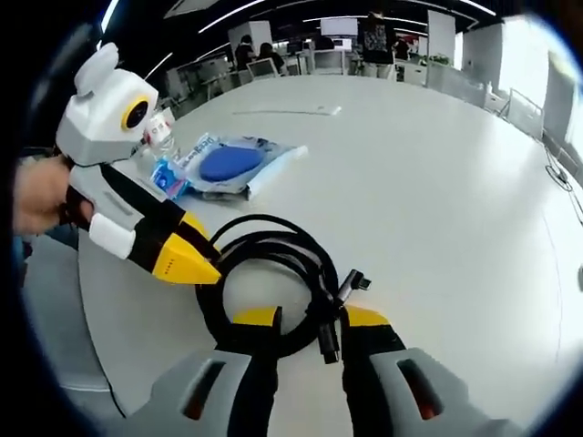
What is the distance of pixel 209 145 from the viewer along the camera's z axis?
28.8 centimetres

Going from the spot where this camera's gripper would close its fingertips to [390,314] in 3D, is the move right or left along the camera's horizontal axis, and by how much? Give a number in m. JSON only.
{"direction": "right", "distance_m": 0.047}

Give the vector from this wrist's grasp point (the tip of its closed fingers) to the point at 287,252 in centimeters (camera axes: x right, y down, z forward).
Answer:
(-2.6, -3.3, 1.9)

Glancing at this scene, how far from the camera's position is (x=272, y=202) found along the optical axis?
0.637 feet

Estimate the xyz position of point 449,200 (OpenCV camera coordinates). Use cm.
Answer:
(15.8, -2.5, 16.8)

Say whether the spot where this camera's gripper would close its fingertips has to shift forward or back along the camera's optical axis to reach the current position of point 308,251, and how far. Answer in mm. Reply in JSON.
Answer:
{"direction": "forward", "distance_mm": 22}

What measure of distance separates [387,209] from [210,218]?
0.18 metres

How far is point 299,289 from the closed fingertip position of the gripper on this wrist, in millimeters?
19

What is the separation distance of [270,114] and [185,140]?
228 millimetres

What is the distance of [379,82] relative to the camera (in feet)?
1.86

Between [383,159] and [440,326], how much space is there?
198 mm

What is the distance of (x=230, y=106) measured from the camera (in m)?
0.52

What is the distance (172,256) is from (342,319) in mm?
104

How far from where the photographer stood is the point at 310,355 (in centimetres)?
10.4

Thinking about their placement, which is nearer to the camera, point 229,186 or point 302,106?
point 229,186

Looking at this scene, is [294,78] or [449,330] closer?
[449,330]

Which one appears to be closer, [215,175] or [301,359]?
[301,359]

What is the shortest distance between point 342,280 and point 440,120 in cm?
42.8

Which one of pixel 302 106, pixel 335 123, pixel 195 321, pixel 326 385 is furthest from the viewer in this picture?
pixel 302 106

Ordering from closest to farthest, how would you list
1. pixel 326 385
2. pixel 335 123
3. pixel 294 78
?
pixel 326 385, pixel 335 123, pixel 294 78

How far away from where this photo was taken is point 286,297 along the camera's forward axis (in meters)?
0.13

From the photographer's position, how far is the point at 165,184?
0.22 m

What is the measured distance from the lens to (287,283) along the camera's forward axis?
0.456 feet

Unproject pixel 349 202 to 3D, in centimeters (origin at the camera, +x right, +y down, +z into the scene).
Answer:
(4.2, -2.0, 18.2)

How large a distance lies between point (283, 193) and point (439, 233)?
16.2 cm

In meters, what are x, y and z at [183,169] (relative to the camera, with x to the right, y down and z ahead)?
(-0.195, -0.085, 0.252)

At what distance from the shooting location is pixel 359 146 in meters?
0.25
